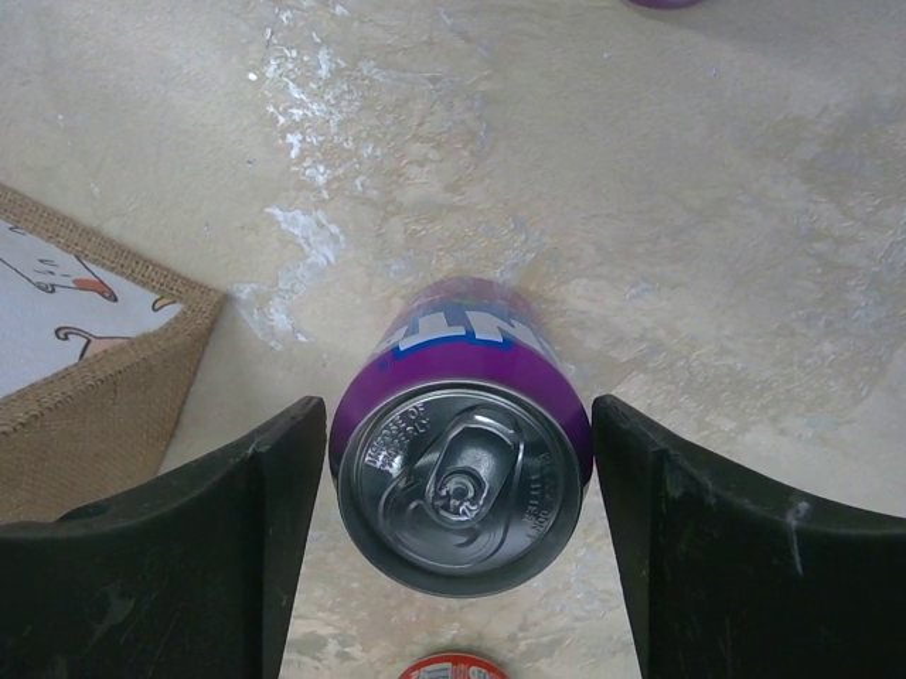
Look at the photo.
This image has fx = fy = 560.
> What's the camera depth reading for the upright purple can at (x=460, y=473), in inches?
Roughly 4.8 inches from the viewpoint.
